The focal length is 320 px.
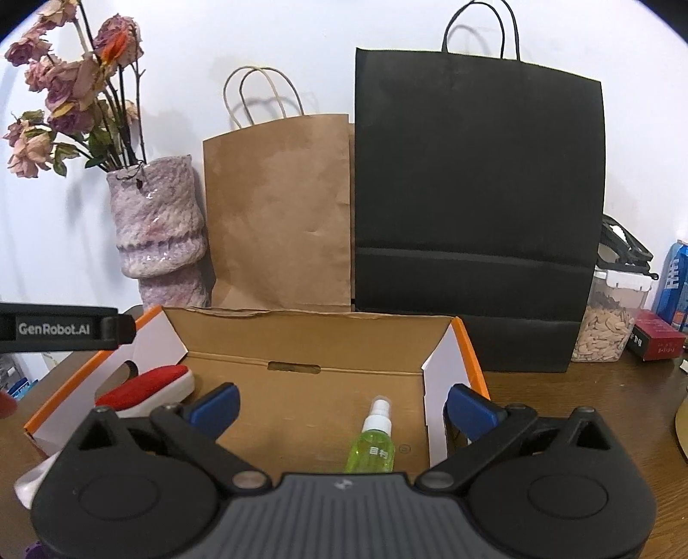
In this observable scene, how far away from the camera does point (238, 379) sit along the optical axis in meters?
0.317

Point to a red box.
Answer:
(656, 342)

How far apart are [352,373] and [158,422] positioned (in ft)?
0.855

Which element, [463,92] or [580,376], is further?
[580,376]

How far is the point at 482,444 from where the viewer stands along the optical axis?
0.222 ft

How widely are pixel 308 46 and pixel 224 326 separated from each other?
14.16 inches

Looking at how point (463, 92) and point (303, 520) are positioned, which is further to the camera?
point (463, 92)

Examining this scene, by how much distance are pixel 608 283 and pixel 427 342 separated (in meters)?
0.212

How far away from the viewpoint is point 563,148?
213mm

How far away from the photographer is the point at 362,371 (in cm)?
32.4

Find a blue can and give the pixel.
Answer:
[675, 280]

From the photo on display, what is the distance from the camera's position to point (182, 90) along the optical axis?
342mm

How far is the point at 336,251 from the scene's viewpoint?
339 millimetres

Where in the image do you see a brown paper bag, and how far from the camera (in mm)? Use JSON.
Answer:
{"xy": [280, 215], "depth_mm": 338}

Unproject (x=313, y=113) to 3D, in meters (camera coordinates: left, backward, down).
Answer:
(0.040, -0.342, -0.245)

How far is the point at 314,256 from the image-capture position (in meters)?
0.343

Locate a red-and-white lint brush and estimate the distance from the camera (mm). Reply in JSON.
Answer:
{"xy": [151, 385], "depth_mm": 229}

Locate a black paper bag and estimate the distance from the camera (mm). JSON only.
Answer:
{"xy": [477, 215], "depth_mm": 263}

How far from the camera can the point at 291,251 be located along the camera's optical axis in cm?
34.7

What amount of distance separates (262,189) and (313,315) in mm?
160

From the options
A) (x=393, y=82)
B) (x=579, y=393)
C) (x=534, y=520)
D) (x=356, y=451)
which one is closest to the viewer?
(x=534, y=520)

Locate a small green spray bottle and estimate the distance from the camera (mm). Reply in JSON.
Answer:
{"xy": [373, 441], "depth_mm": 210}

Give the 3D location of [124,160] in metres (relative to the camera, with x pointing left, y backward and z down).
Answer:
(0.283, -0.302, -0.192)
